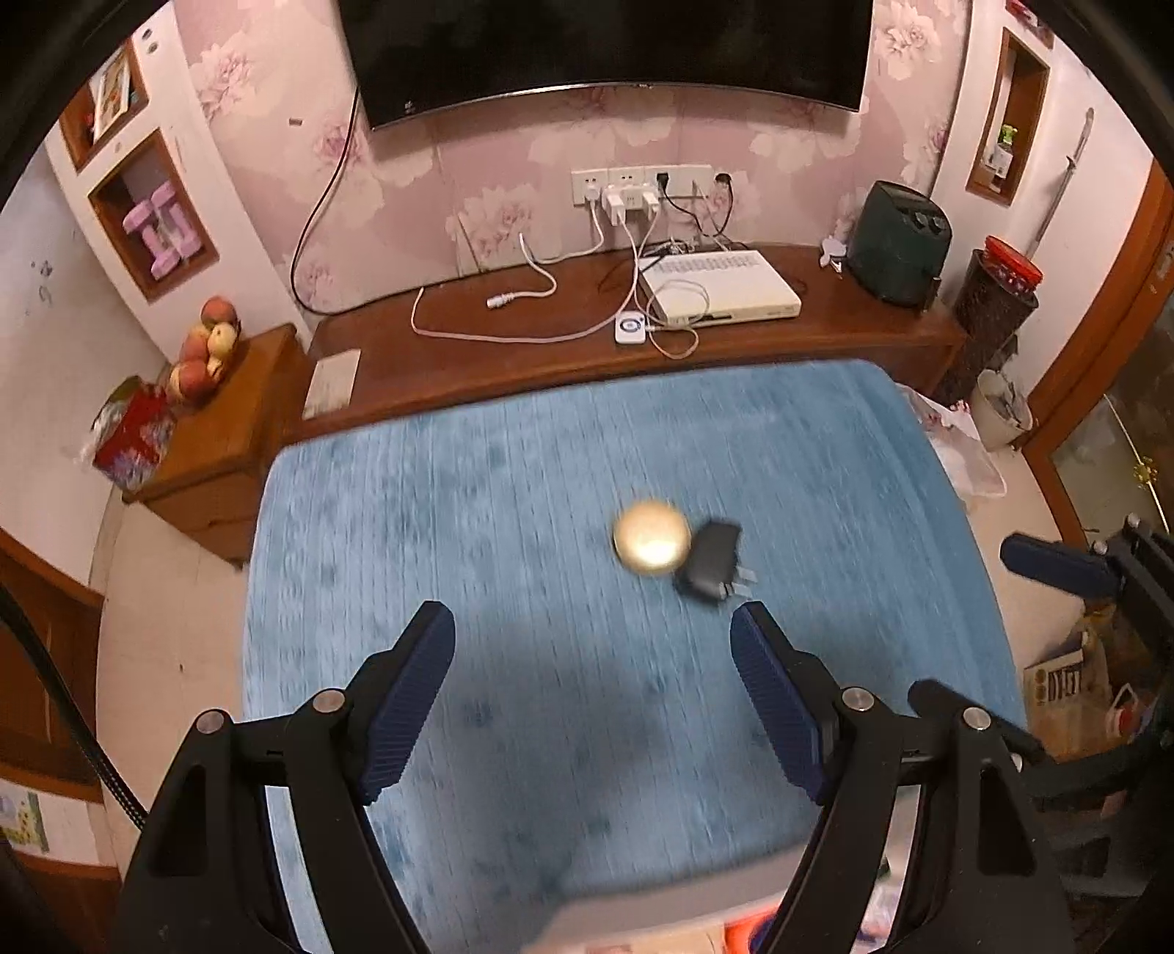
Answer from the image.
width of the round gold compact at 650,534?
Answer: 5.4 centimetres.
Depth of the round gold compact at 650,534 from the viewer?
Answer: 31.0 centimetres.
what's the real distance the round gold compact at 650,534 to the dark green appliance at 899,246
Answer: 104.8 centimetres.
